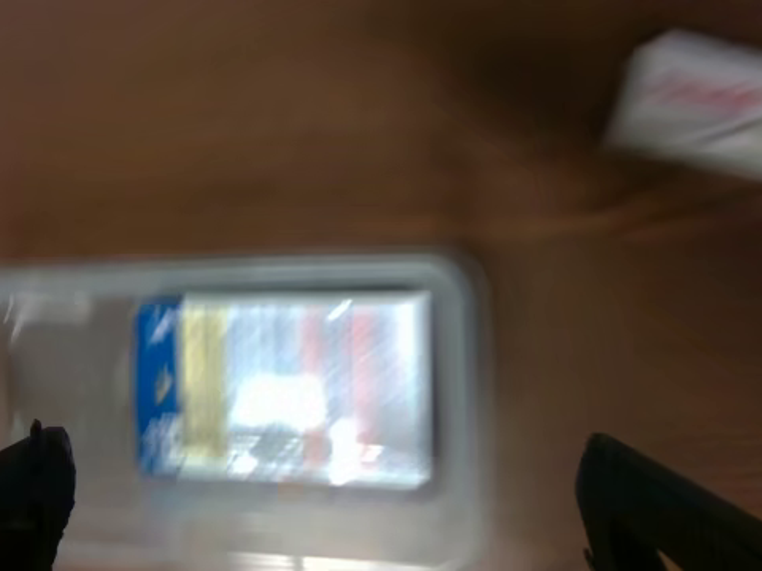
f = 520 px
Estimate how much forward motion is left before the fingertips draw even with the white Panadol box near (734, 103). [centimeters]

19.9 cm

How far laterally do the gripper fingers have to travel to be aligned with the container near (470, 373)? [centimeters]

right by 8.5 cm

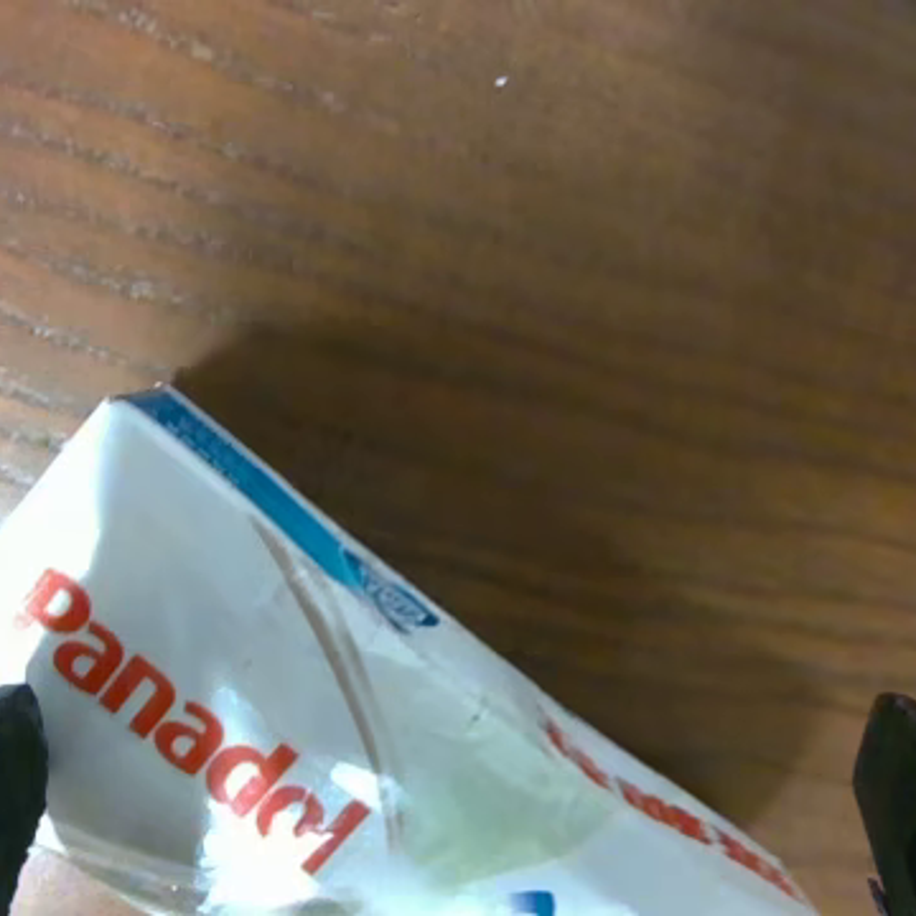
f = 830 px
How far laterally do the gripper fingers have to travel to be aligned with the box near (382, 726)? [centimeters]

left by 0.7 cm

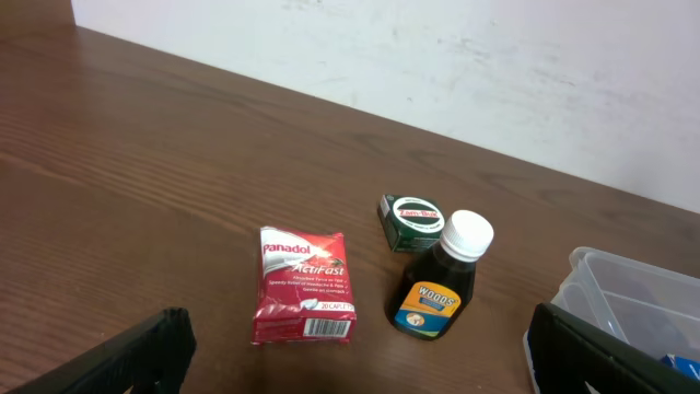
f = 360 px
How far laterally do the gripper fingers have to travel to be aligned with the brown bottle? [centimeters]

right by 6.1 cm

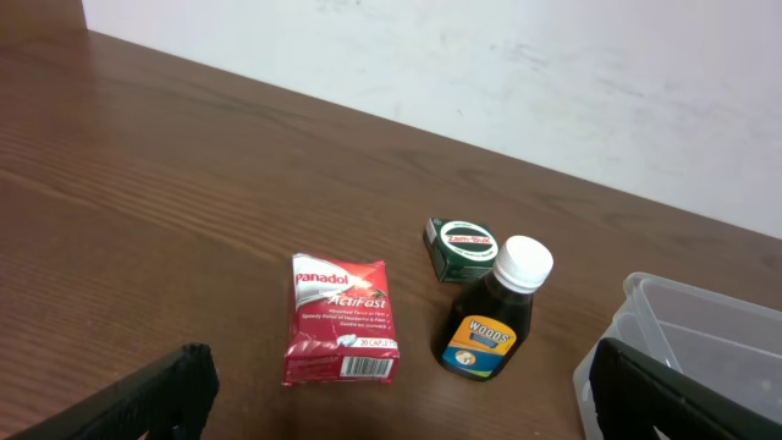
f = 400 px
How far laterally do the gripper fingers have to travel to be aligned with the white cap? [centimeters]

right by 7.4 cm

